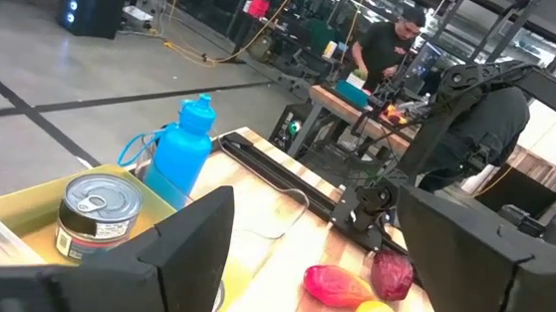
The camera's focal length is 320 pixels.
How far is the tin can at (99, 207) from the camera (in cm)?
38.0
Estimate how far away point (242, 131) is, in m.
0.920
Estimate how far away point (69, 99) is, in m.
2.136
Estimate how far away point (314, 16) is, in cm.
446.9
